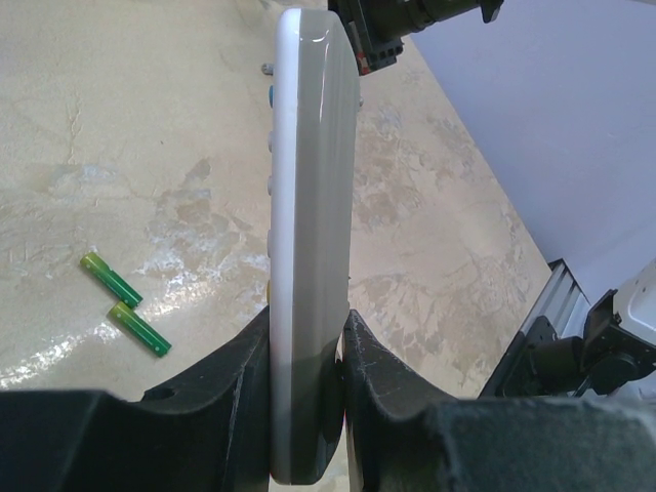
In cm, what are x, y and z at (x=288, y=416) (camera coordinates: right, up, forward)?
(-1.2, -4.2, 10.0)

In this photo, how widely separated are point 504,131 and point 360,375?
2.398ft

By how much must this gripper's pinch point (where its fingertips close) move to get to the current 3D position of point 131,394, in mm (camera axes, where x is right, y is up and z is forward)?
(-113, -62, 89)

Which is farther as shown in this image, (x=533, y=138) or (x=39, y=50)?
(x=533, y=138)

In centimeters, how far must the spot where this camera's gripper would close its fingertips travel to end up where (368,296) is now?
25.0

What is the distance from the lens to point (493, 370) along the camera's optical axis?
18.76 inches

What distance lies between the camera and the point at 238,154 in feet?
1.186

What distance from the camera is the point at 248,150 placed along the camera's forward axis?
0.371 meters

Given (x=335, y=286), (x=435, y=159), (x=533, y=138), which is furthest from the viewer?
(x=533, y=138)

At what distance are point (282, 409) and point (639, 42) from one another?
725 millimetres

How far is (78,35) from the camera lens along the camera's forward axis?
308 mm

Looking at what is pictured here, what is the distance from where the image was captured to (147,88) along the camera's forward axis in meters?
0.328

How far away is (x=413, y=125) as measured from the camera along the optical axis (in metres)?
0.592

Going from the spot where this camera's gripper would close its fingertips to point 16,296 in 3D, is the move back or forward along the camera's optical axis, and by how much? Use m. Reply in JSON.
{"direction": "forward", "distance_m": 0.073}

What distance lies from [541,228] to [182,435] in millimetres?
792

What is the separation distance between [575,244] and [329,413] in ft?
2.422

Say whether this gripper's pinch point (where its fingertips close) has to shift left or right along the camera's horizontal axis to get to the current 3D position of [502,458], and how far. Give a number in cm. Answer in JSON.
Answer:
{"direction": "right", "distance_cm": 2.1}

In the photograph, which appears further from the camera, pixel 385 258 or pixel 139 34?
pixel 385 258

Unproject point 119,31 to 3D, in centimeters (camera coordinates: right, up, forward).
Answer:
(-18.1, 18.4, 33.3)

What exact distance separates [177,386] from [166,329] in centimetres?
20.6

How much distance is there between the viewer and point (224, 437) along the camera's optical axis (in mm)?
64

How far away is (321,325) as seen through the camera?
0.102m

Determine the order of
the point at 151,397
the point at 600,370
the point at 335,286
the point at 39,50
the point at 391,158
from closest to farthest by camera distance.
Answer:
the point at 151,397 → the point at 335,286 → the point at 39,50 → the point at 600,370 → the point at 391,158

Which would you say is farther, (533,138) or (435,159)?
(533,138)

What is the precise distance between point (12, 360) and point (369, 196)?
1.135 feet

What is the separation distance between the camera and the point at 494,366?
48.1 centimetres

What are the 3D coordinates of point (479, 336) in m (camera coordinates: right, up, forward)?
(0.176, -0.107, 0.485)
